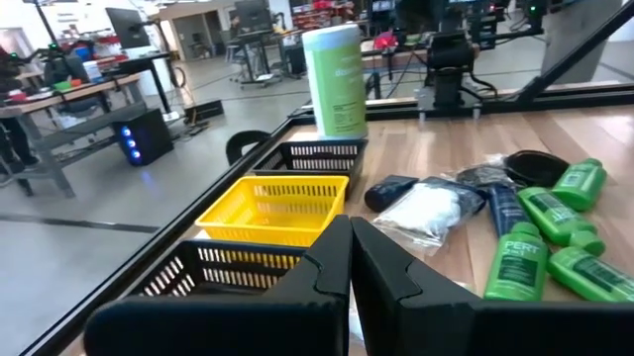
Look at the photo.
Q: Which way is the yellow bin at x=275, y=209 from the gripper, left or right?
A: left
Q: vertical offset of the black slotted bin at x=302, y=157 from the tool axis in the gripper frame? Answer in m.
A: down: 0.094 m
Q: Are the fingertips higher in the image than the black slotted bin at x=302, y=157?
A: nope
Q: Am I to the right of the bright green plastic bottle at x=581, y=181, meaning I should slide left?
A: nope
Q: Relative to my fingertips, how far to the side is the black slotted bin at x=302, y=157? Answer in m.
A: left: 0.040 m
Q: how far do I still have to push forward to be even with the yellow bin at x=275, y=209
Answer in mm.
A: 302 mm
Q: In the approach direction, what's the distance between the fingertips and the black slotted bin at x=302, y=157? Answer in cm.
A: 43.1 cm
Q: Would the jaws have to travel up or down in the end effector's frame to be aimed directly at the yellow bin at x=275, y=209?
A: down
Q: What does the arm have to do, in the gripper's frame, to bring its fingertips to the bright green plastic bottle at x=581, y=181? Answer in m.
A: right: 0.285 m / down: 0.067 m / forward: 0.240 m
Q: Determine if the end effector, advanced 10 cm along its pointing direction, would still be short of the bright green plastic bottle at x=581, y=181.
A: yep
